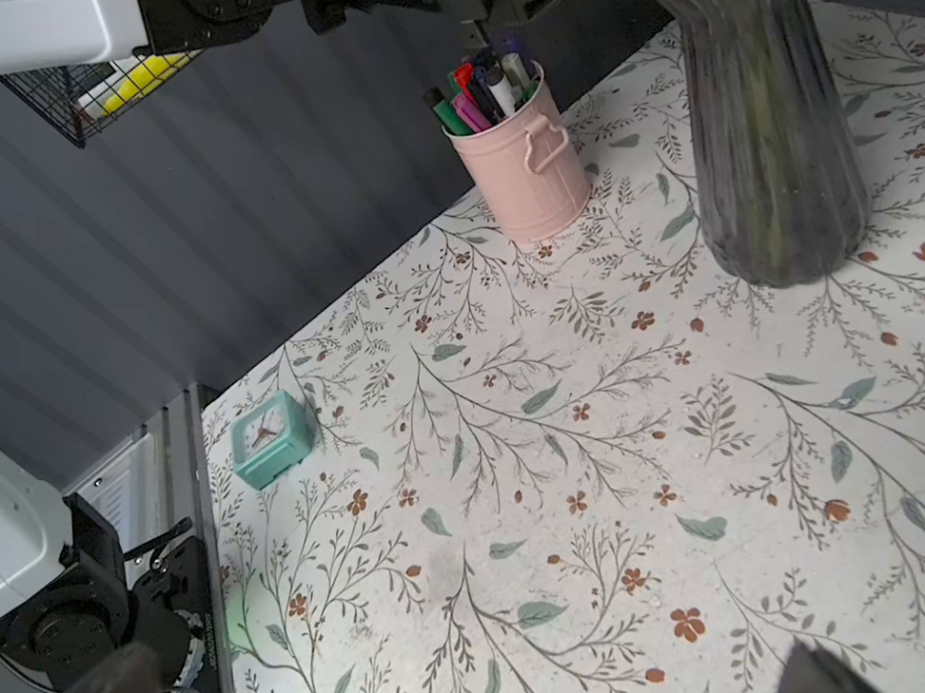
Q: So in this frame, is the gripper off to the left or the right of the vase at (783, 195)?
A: left
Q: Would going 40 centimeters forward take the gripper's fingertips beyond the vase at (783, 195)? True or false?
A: True.
